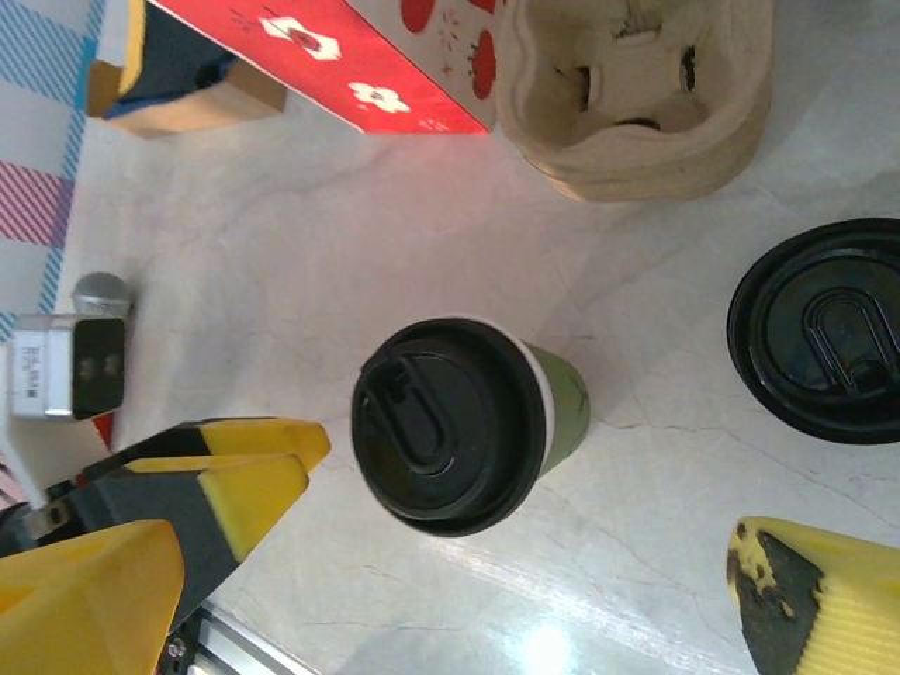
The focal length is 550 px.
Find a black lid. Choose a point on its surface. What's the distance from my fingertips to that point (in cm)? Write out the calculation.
Where the fingertips would meet: pixel (452, 548), depth ≈ 9.3 cm
Black lid: pixel (813, 317), depth ≈ 23.6 cm
Forward = object depth - fingertip depth = 23.6 - 9.3 = 14.3 cm
Right of the fingertips ≈ 15.8 cm
Down from the fingertips ≈ -4.5 cm
Total distance = √(forward² + right² + down²) = √(14.3² + 15.8² + (-4.5)²) = 21.8 cm
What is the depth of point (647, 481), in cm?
29.6
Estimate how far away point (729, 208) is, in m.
0.28
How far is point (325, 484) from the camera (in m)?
0.41
